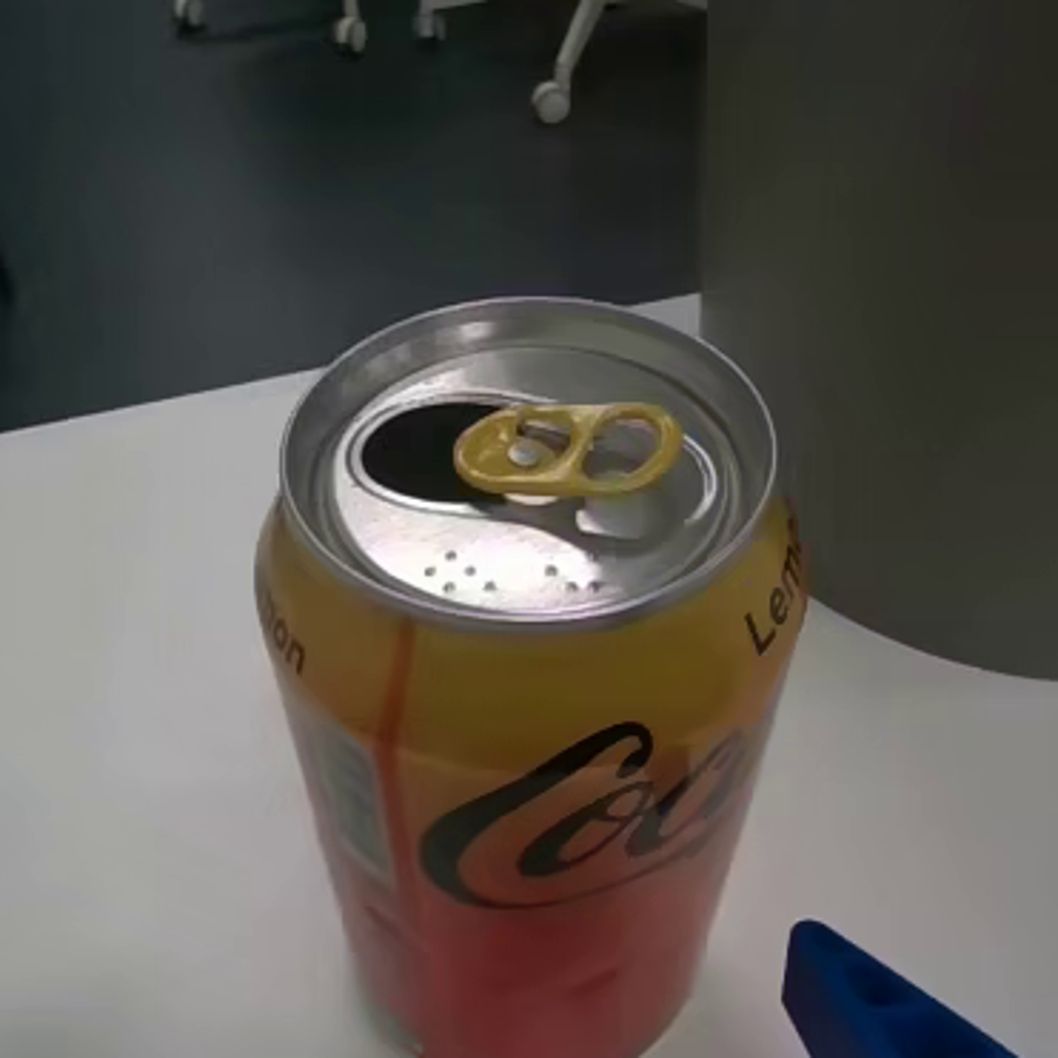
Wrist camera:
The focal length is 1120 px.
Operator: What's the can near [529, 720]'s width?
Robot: 6 cm
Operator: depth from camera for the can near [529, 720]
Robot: It's roughly 11 cm from the lens.
